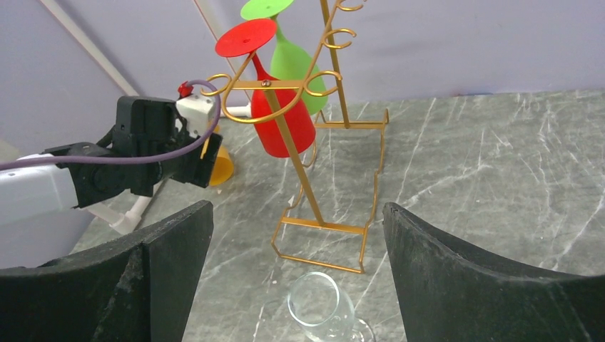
Along the viewing direction, how far away is point 511,30?
1. 38 cm
2. 124 cm
3. 84 cm
4. 56 cm

4. 56 cm

Give me the range from the camera to point 463,294.
1. 14 cm
2. 10 cm
3. 7 cm

3. 7 cm

Nearer to camera: point 205,209, or point 431,144?
1. point 431,144
2. point 205,209

2. point 205,209

In this image, is point 221,267 over 100 cm away from the camera?
1. Yes
2. No

2. No

Tell me how far into the scene point 551,79 sits, measured from the camera.
1. 92 cm
2. 61 cm

2. 61 cm

Give the 3D distance separating point 463,294 and point 394,46.
1. 65 cm
2. 112 cm
3. 195 cm
4. 38 cm

1. 65 cm

Does point 394,46 fall at a range of less than 40 cm from the camera?
1. No
2. Yes

1. No

